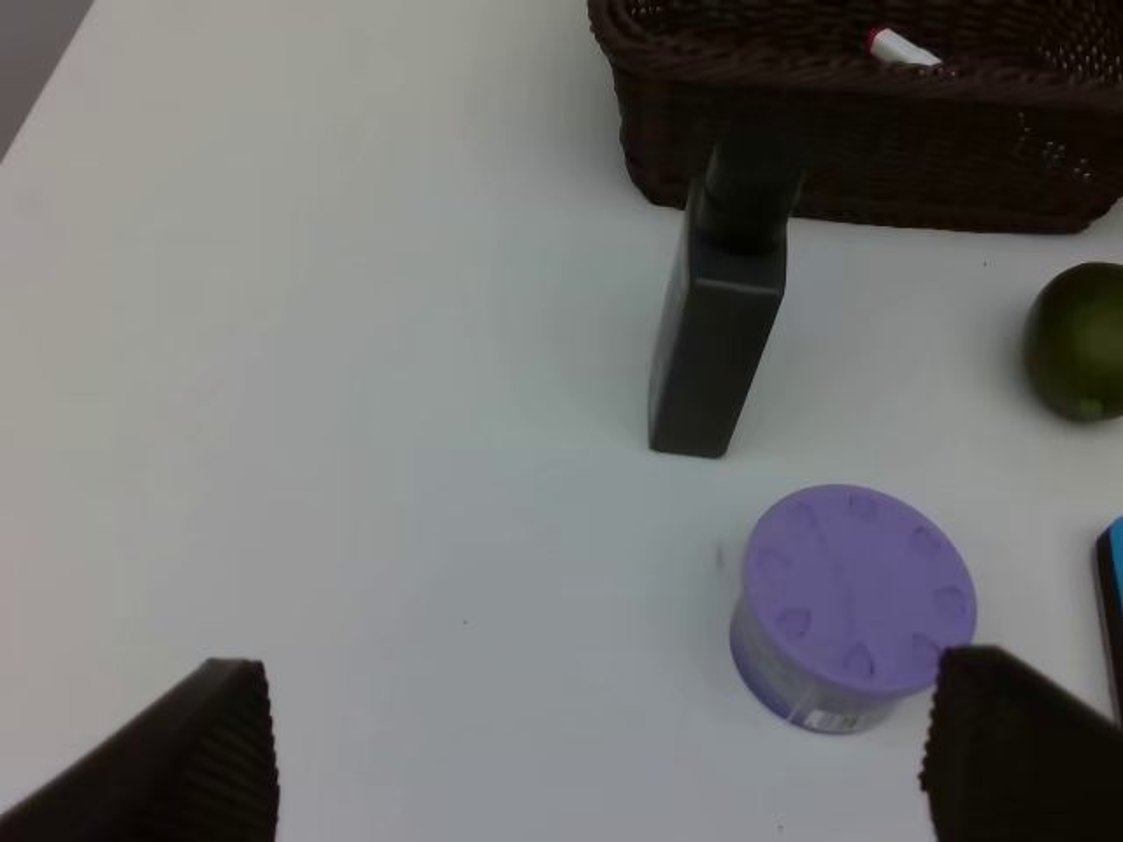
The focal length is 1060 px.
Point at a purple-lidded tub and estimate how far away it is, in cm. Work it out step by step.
Pixel: (855, 586)
Opposite edges: (754, 692), (928, 519)
Size in pixels = √((928 - 754)² + (692 - 519)²) = 245 px
True size ≈ 8.5 cm
Distance = focal length × true size / size in pixels = 1060 × 8.5 / 245 = 36.8 cm
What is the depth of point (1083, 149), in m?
0.473
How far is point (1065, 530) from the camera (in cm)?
43.5
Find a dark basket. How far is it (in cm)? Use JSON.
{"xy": [1001, 139], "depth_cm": 46.9}
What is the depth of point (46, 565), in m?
0.391
